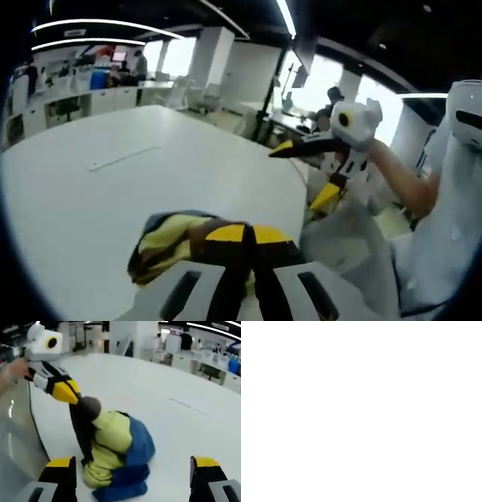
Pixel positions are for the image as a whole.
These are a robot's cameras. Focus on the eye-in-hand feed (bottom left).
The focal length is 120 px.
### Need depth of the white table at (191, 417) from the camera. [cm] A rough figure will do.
43

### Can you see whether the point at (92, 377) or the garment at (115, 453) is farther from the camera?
point at (92, 377)

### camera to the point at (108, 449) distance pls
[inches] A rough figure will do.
9

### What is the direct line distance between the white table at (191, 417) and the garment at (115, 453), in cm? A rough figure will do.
37

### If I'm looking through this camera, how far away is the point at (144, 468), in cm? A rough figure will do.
24

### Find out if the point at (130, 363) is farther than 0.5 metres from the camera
Yes

